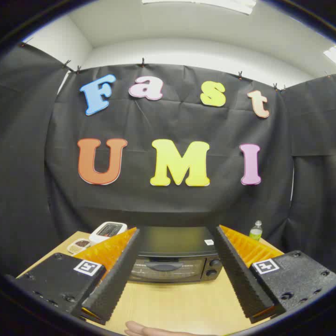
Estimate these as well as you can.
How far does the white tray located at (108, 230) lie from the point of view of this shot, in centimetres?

about 54.0 centimetres

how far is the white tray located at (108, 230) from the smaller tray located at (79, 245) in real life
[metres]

about 0.225 metres

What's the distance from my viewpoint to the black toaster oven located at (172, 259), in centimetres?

about 34.0 centimetres

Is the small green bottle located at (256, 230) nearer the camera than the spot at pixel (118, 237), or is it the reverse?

the spot at pixel (118, 237)

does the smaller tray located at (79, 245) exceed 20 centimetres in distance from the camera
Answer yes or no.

yes

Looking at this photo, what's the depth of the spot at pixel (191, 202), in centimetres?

about 78.2 centimetres

